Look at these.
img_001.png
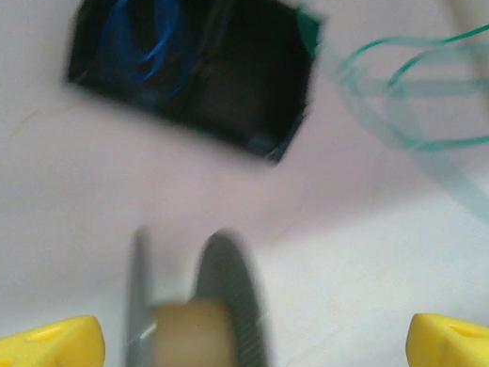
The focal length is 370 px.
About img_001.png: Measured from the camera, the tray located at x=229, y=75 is 46.9 cm away.
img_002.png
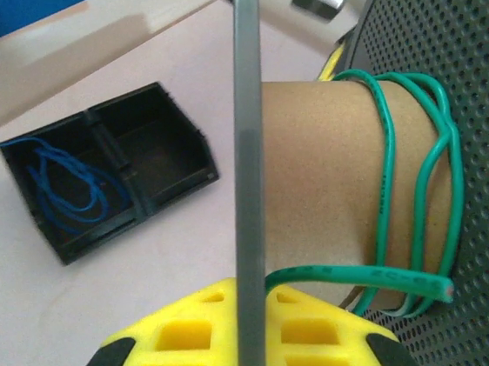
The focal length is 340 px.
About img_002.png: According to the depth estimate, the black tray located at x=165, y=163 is 55.3 cm from the camera.
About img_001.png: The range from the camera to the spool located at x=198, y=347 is 22.8 cm.
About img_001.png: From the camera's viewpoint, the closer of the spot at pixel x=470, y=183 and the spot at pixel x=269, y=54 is the spot at pixel x=269, y=54.
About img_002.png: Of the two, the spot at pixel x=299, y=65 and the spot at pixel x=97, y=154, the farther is the spot at pixel x=299, y=65.
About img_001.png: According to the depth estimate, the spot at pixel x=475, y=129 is 62.0 cm from the camera.
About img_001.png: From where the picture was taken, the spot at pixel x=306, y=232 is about 45.2 cm away.
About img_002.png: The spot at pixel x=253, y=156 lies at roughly 4.6 cm from the camera.
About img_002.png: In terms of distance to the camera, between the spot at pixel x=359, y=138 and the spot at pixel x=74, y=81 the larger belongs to the spot at pixel x=74, y=81.
